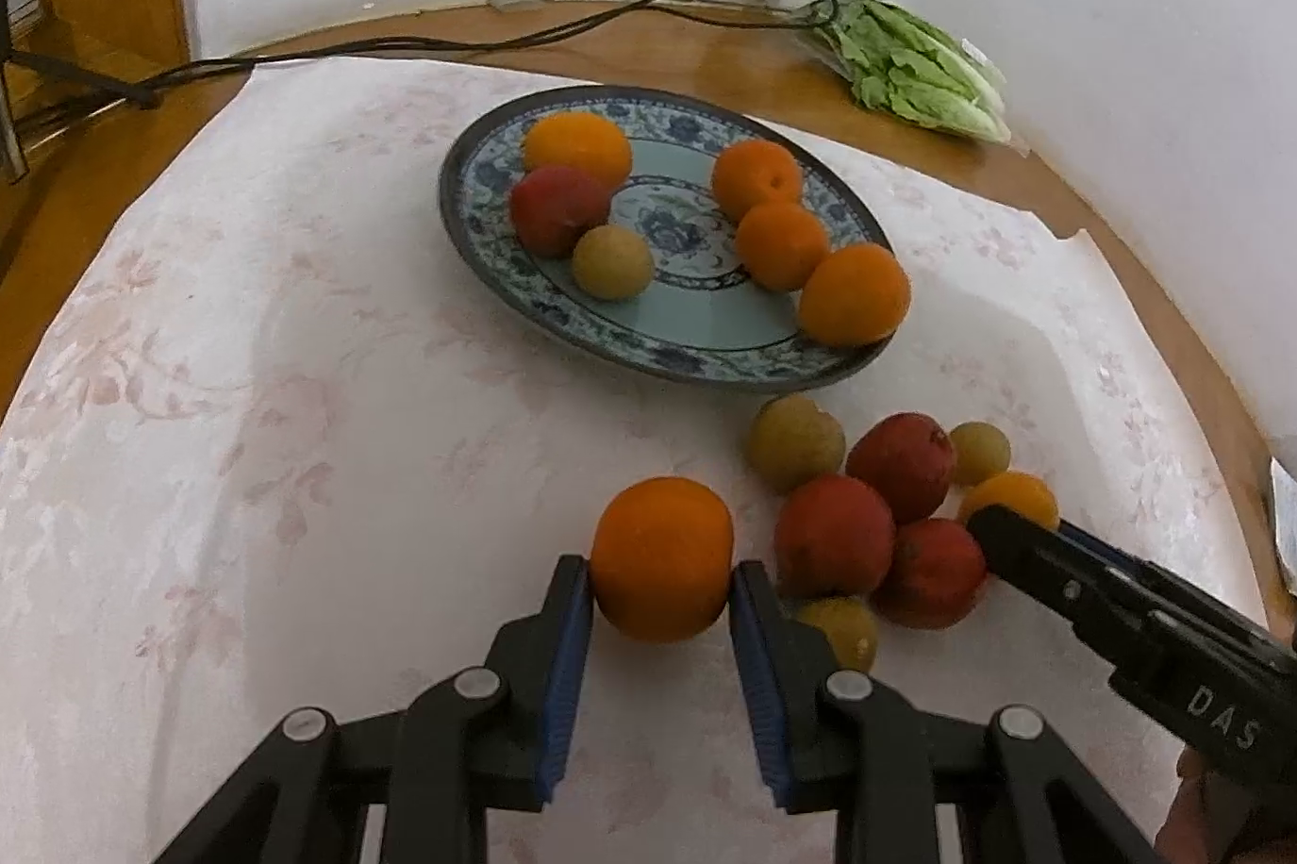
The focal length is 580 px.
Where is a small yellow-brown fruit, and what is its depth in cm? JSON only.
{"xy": [613, 259], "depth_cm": 16.5}
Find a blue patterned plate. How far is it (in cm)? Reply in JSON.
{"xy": [703, 324], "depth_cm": 18.5}
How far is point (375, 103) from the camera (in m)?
0.222
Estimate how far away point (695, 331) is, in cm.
18.2
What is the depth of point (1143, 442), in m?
0.238
